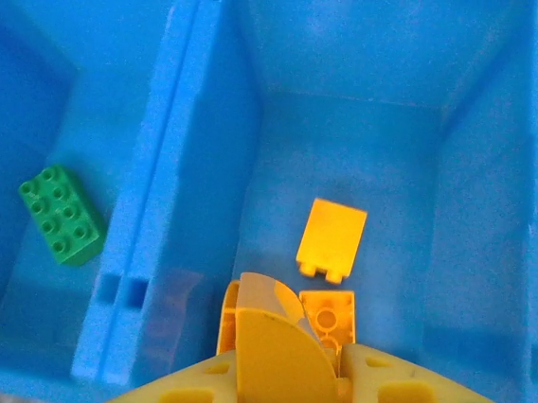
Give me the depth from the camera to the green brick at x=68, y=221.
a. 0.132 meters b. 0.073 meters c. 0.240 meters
c.
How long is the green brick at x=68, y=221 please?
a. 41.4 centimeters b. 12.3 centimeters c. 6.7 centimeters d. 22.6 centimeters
c.
